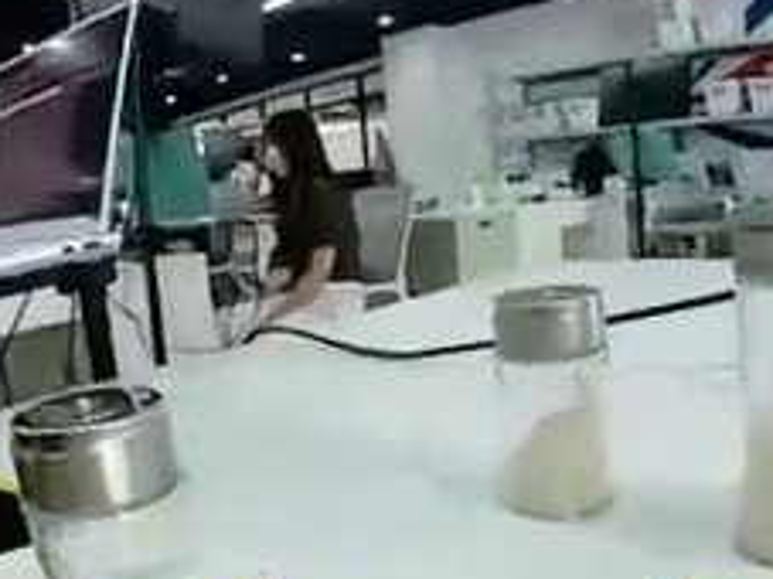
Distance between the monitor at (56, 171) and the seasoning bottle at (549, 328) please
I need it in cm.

63.1 centimeters.

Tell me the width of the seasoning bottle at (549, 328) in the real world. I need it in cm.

3.9 centimeters.

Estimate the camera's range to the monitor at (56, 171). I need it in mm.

675 millimeters.

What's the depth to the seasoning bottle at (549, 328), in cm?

27.3 centimeters.

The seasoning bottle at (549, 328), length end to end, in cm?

9.4 centimeters.

